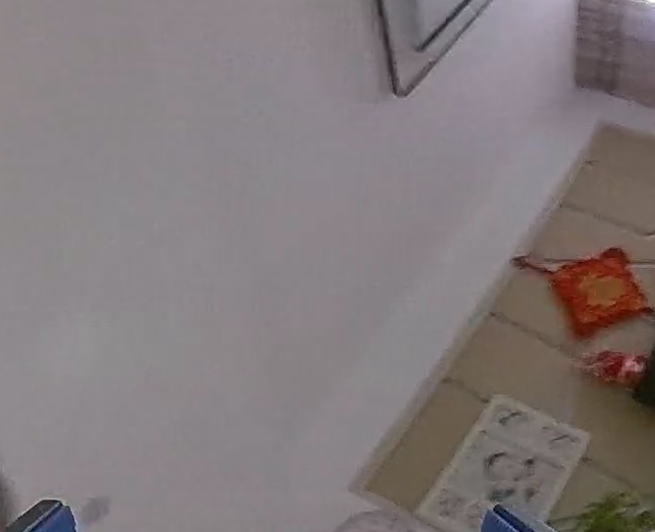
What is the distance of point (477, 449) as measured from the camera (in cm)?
295.6

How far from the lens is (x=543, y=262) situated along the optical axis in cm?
357.7

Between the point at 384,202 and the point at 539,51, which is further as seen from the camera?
the point at 539,51

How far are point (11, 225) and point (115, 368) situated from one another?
1.810 feet

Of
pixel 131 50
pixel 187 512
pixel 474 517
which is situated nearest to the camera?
pixel 131 50

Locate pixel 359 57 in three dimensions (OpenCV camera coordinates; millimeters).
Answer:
(110, -685, 2423)

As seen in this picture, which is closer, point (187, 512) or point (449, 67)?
point (187, 512)

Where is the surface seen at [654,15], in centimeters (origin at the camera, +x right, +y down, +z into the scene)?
(185.1, -143.4, 384.2)

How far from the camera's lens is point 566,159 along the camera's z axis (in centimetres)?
401.9

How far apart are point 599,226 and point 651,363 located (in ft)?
2.94

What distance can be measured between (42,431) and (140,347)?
1.184 feet

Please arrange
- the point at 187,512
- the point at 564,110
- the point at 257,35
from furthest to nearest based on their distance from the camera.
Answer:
the point at 564,110 → the point at 187,512 → the point at 257,35

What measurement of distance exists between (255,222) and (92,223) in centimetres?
61.9

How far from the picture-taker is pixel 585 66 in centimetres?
423.0

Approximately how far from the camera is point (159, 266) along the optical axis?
197.2 cm

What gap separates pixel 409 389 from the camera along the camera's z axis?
3.17m

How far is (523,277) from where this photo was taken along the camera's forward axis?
354.1cm

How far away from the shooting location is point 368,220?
109.89 inches

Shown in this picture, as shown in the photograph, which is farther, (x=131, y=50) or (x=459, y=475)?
(x=459, y=475)

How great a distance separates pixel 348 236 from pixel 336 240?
77mm

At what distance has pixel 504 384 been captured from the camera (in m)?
3.15

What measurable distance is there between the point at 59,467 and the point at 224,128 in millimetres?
1011

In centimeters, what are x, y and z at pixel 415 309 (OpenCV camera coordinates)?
(38.2, 18.4, 326.0)
